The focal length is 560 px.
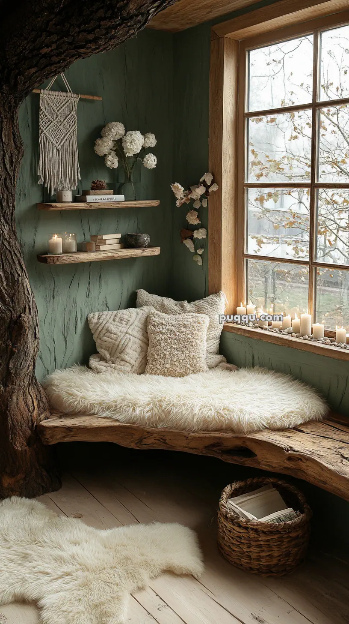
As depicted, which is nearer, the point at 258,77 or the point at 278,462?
the point at 278,462

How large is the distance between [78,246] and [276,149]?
1.25 metres

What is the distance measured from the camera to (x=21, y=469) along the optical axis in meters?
2.84

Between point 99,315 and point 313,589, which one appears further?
point 99,315

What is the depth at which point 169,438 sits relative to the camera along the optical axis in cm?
265

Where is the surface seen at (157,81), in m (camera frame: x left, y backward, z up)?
(0.11, -3.45, 1.42)

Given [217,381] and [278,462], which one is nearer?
[278,462]

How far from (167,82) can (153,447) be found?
224cm

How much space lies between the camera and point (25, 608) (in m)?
2.15

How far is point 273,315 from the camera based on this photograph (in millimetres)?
3139

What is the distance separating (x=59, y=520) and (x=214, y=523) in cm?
74

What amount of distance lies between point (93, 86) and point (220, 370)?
1.77 m

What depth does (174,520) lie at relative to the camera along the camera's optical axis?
2713mm

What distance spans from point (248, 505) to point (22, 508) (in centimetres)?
110

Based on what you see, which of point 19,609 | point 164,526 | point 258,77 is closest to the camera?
point 19,609

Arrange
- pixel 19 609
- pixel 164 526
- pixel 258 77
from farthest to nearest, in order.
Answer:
1. pixel 258 77
2. pixel 164 526
3. pixel 19 609

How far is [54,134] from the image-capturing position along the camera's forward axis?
300 cm

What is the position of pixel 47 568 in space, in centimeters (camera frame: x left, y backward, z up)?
(51, -226, -104)

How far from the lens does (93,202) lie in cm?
308

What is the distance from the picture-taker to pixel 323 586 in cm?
229

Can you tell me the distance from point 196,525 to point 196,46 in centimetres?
268

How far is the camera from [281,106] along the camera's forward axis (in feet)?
9.83

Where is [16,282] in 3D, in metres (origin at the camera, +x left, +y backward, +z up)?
(0.75, -2.63, 0.14)
